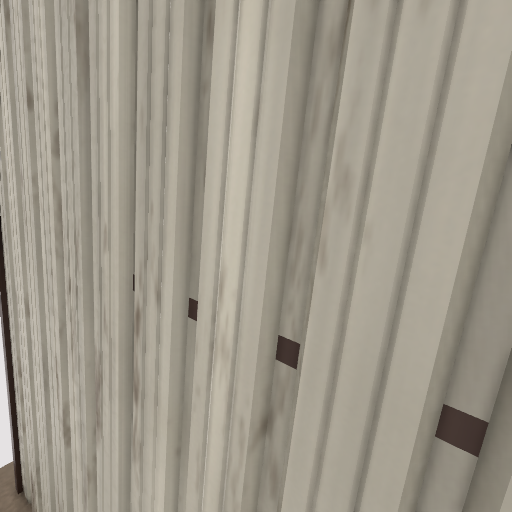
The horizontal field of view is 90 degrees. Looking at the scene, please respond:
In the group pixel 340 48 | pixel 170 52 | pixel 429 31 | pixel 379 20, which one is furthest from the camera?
pixel 170 52

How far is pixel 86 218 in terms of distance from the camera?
65.5 centimetres

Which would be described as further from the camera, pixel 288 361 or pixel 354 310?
pixel 288 361

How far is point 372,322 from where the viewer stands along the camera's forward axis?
0.26 m

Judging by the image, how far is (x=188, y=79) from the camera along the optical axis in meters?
0.40

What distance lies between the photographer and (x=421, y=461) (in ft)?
0.85

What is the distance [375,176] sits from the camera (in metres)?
0.25

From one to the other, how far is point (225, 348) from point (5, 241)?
1317mm

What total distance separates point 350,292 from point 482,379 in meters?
0.13

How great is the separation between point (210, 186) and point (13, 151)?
1.04m

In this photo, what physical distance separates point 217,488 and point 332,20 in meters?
0.68

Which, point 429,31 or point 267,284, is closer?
point 429,31

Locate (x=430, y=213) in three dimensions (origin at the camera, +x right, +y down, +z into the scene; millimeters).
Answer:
(153, -37, 225)

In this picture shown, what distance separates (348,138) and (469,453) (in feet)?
1.07

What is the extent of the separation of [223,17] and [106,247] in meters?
0.49

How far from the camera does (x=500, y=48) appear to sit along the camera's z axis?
191mm

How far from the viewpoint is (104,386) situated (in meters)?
0.66

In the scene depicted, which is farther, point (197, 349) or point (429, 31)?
point (197, 349)

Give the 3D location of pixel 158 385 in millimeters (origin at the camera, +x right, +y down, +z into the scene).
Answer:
(-194, 257, 509)

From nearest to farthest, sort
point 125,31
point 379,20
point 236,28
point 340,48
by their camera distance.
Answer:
point 379,20 < point 340,48 < point 236,28 < point 125,31

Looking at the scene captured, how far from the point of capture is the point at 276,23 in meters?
0.29

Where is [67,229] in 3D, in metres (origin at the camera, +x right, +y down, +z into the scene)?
(-0.522, -0.073, 0.710)

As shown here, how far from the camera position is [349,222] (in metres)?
0.27
